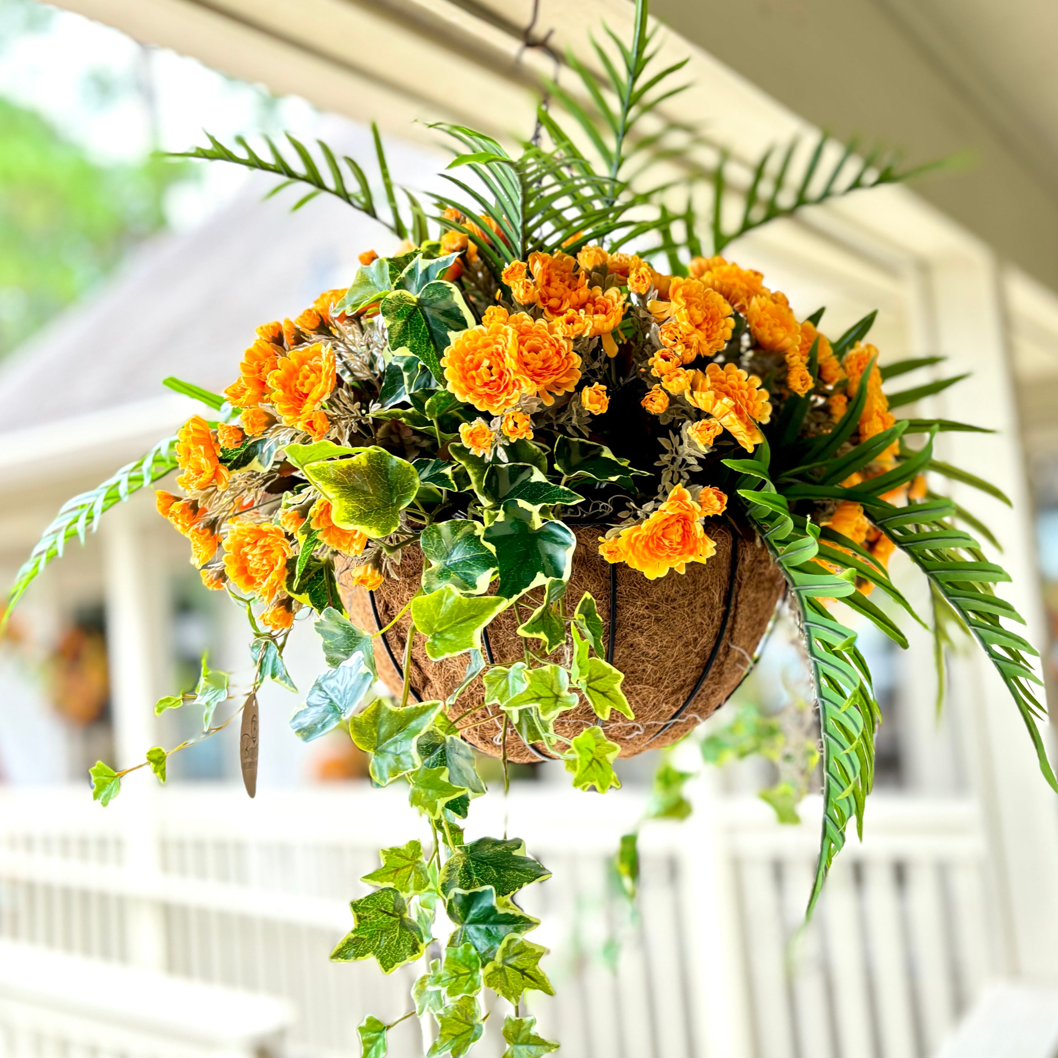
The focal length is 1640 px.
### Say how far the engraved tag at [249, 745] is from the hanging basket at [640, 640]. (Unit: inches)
around 13 inches

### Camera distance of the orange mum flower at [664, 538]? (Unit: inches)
around 49 inches

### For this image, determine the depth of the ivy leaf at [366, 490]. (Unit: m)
around 1.23 meters

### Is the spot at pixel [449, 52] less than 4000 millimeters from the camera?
yes

